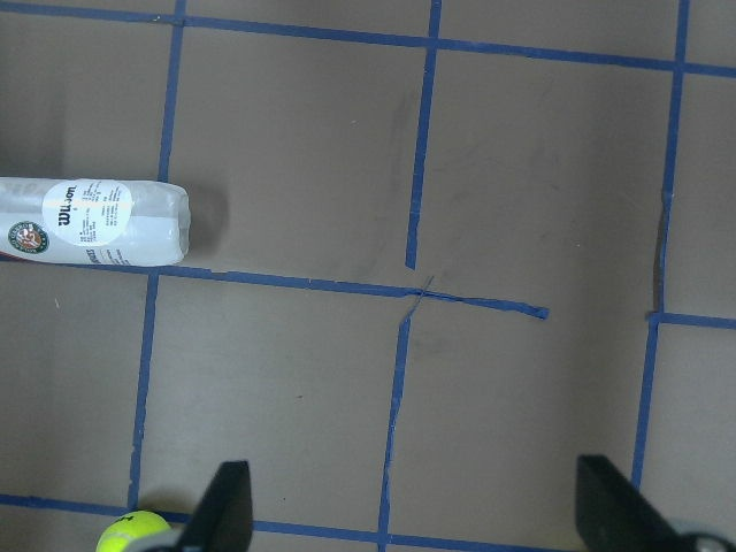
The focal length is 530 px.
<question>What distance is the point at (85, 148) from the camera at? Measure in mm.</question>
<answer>roughly 509 mm</answer>
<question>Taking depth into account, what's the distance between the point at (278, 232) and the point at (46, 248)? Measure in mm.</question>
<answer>roughly 195 mm</answer>
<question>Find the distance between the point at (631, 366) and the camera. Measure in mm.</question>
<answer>roughly 506 mm</answer>
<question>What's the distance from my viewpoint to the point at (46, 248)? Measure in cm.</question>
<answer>roughly 44.5 cm</answer>
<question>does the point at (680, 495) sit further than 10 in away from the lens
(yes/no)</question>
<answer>yes</answer>
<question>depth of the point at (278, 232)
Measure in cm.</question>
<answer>roughly 50.8 cm</answer>
